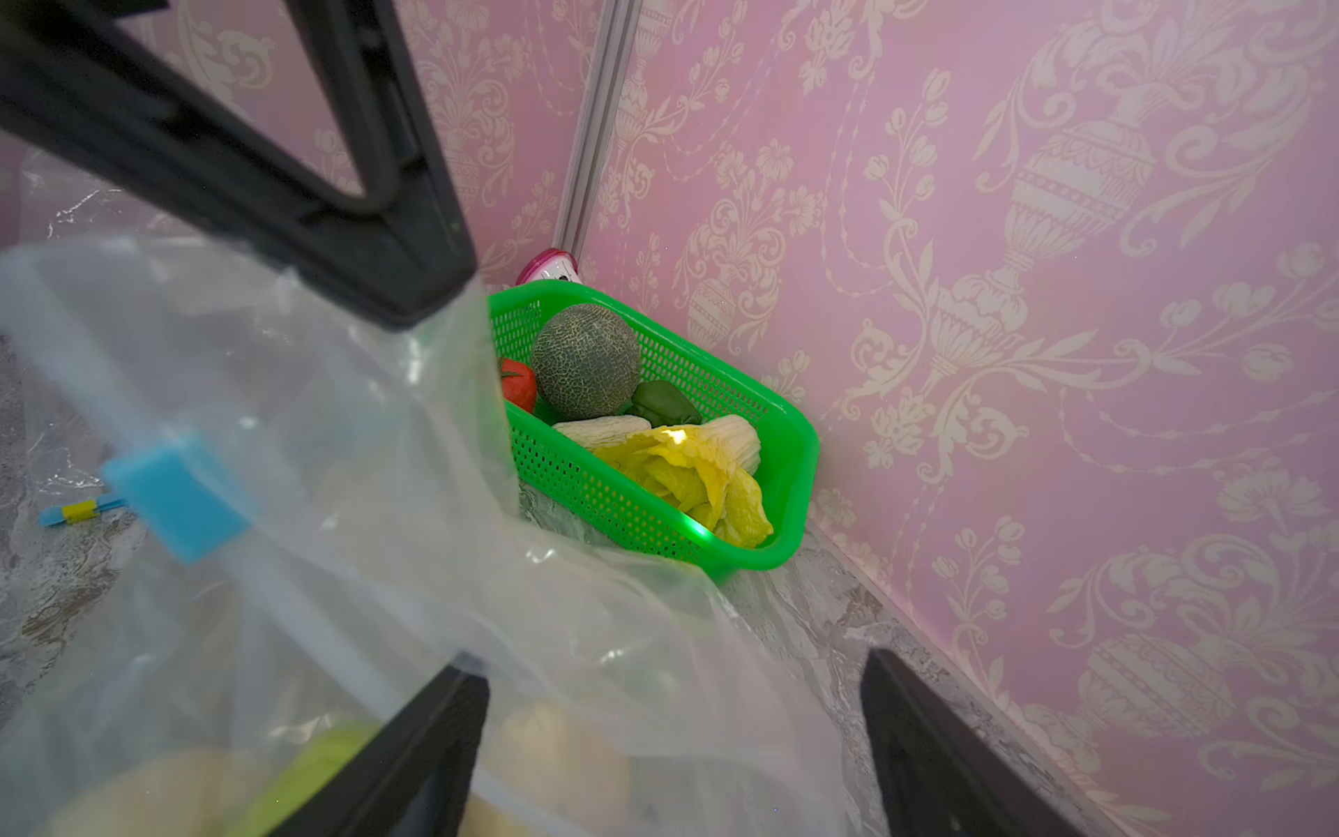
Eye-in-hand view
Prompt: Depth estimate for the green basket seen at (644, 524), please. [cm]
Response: 39.2 cm

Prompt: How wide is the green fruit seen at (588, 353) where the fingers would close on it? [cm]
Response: 11.2 cm

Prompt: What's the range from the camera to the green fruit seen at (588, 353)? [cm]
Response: 46.7 cm

